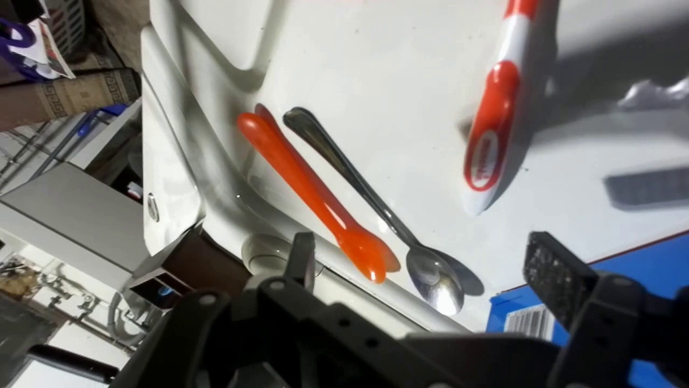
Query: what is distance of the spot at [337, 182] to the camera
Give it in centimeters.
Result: Depth: 25.5 cm.
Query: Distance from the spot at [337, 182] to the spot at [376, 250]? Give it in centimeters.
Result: Estimated: 6.7 cm.
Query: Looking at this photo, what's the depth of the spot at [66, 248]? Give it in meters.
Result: 1.486 m or so.
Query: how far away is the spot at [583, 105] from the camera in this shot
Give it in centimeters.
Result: Approximately 14.6 cm.
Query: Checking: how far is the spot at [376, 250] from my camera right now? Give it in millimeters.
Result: Around 292 mm.
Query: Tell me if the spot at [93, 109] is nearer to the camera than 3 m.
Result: Yes
